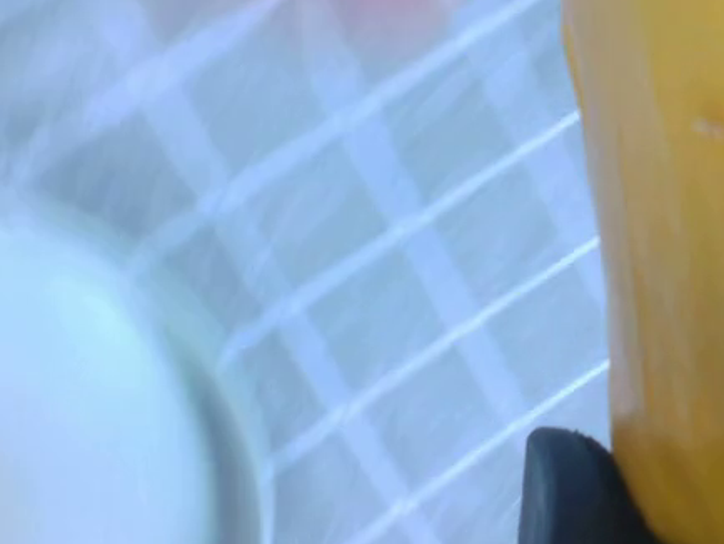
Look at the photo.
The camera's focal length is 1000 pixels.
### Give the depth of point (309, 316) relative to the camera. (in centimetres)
32.6cm

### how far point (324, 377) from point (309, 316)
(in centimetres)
2.1cm

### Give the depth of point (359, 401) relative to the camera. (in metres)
0.332m

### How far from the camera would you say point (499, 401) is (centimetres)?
34.3cm

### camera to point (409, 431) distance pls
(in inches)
13.3in

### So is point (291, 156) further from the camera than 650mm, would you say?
No

